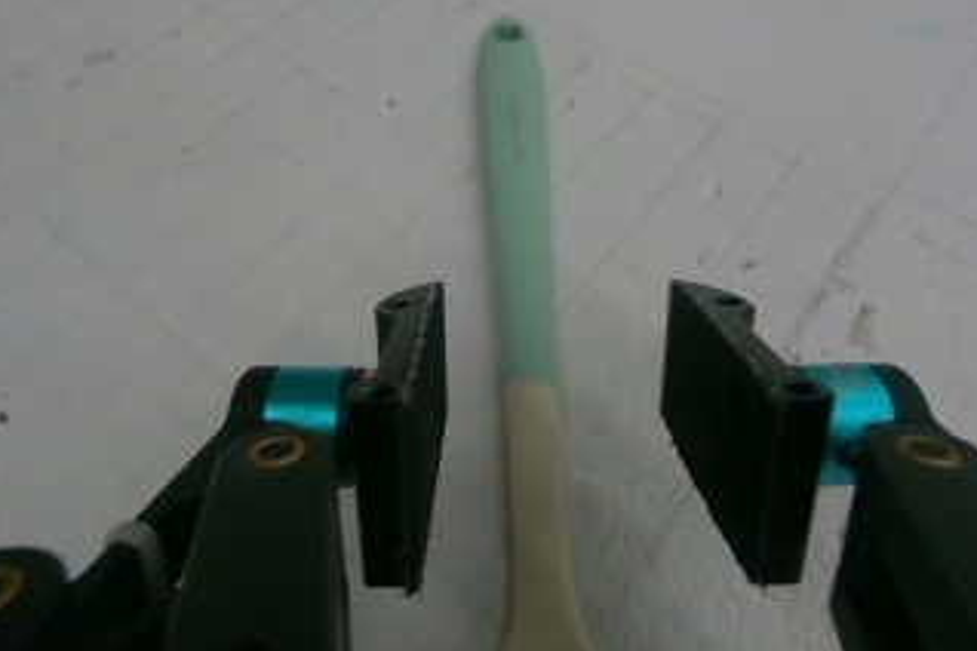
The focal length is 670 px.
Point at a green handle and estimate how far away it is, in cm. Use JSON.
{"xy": [514, 105], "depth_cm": 16.2}
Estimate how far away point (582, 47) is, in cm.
17.4
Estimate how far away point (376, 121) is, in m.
0.163
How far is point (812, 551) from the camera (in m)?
0.104
